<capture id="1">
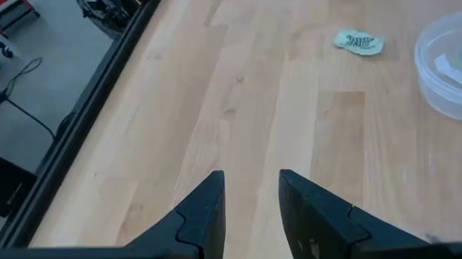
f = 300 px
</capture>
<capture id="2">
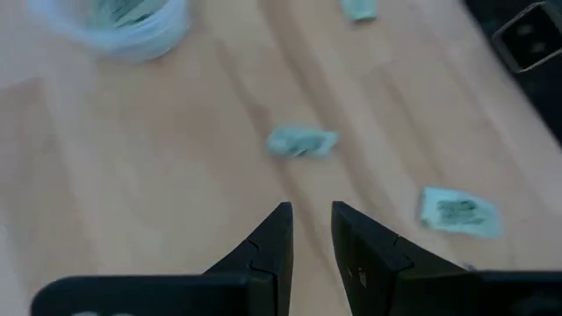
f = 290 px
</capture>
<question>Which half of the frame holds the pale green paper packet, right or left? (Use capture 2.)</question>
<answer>right</answer>
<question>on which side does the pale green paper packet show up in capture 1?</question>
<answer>right</answer>
